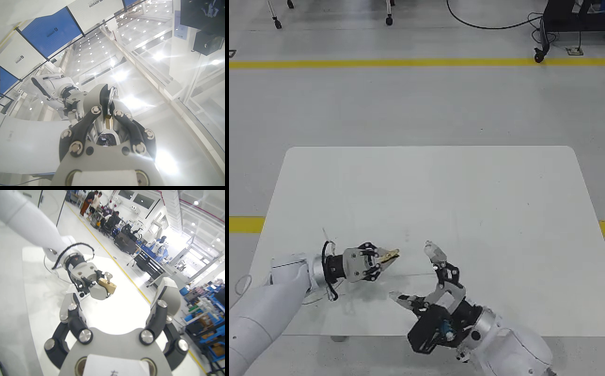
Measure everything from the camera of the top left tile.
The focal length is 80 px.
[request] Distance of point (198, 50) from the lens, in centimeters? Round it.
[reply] 257 cm.
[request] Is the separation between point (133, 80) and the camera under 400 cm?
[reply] No.
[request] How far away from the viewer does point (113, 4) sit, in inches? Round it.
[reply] 86 in.
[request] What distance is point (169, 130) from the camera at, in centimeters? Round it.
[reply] 443 cm.
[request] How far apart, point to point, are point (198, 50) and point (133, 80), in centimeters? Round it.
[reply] 424 cm.
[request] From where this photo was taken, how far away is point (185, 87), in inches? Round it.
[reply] 162 in.
